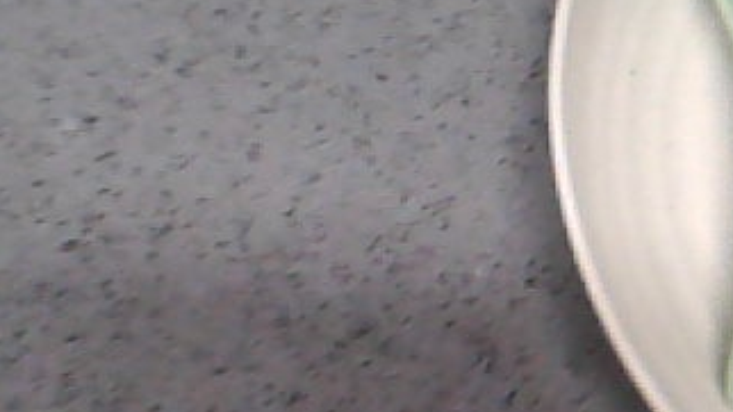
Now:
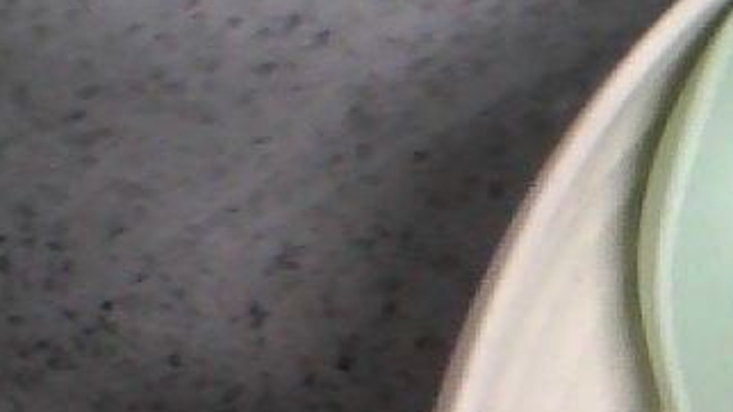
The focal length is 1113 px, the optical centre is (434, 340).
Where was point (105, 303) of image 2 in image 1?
[451, 14]
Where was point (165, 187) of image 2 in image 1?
out of view
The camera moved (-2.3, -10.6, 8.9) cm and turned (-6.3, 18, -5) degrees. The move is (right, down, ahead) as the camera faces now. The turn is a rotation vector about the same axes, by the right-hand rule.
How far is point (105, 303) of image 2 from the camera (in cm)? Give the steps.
In image 1: (451, 14)
Lens distortion: small
Corrected for the turn = (451, 14) rotated by (6.3, -18, 5) degrees = (122, -155)
Shift in y = -155 − 303 = -458 px
Pixels from centre = -155 − 340 = -495 px
Depth = (focal length × move down − pixels from centre × move ahead) / shift = (1113 × (-10.6) − (-495) × 8.9) / (-458) = (-11797.8 − (-4405.5)) / (-458) = -7392.3 / (-458) = 16.1 cm
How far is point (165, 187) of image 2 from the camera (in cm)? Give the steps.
In image 1: out of view, so can't triangulate
Depth ≈ 16.6 cm
